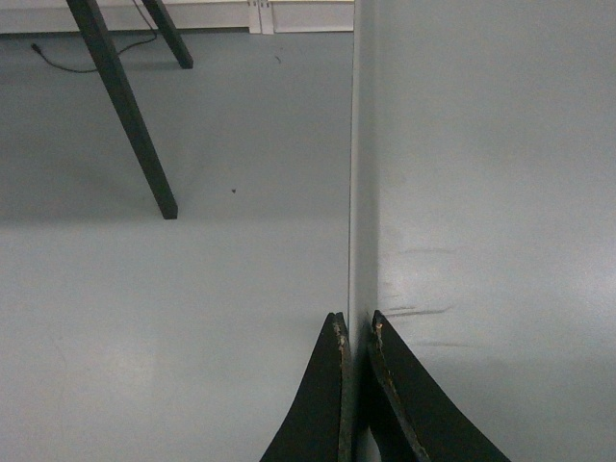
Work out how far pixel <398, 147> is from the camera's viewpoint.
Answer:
Approximately 12.8cm
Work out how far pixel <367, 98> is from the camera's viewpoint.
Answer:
Approximately 13.1cm
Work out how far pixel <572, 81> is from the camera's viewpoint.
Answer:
Approximately 13.5cm
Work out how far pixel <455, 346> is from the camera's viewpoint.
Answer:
Approximately 10.3cm
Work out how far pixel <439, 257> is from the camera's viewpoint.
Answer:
Approximately 11.2cm
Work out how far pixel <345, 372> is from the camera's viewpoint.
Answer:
Approximately 7.7cm
